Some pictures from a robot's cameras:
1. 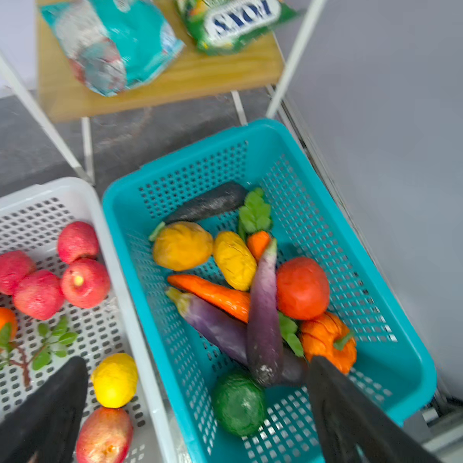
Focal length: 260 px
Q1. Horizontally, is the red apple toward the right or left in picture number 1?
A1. left

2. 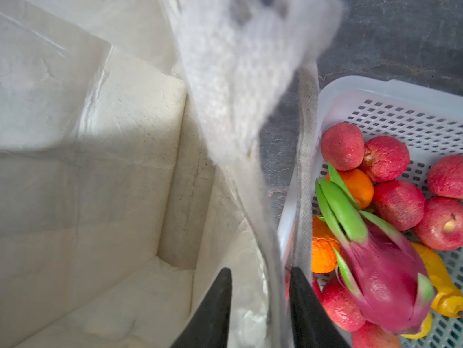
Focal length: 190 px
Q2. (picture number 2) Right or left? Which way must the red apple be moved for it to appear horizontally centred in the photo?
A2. left

